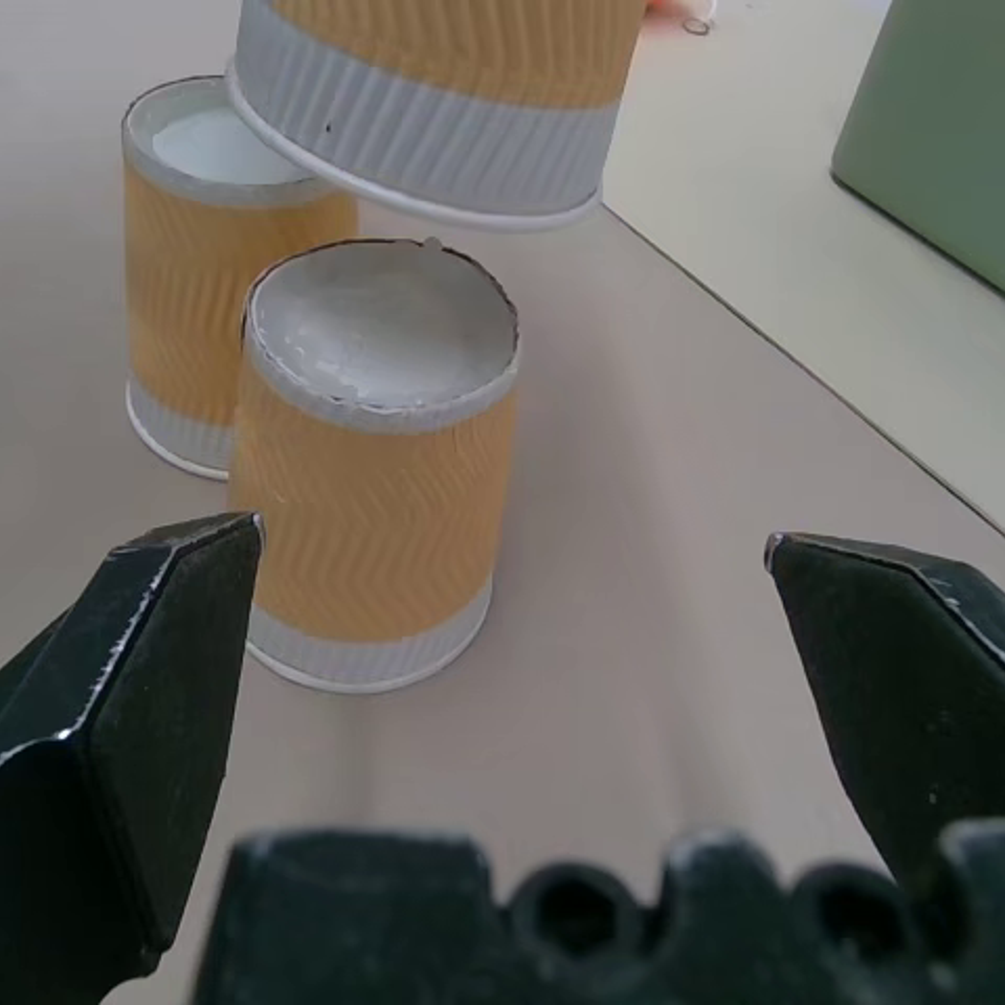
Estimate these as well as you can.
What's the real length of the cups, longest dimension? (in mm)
103 mm
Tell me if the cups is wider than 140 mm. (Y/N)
N
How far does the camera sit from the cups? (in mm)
158 mm
